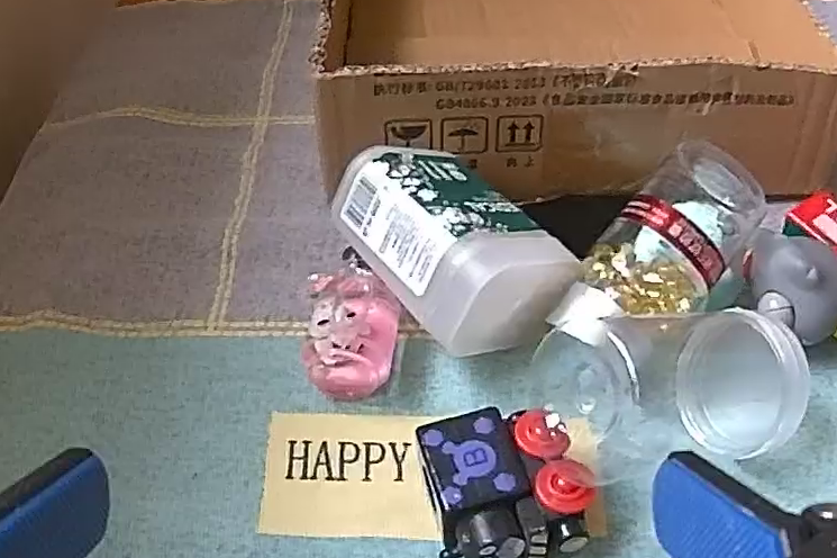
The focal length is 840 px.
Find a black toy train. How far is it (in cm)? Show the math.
Location: (507, 491)
Edge pixels: (432, 503), (589, 471)
Size in pixels = √((589 - 432)² + (503 - 471)²) = 160 px
Actual size ≈ 5.1 cm
Distance from the camera = focal length · actual size / size in pixels = 840 · 5.1 / 160 = 26.8 cm
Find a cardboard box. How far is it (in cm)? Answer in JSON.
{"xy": [551, 39], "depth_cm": 47.8}
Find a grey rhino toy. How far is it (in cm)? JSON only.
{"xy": [800, 282], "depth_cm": 29.3}
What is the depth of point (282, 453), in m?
0.30
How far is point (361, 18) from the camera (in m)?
0.50
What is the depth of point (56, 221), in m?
0.39
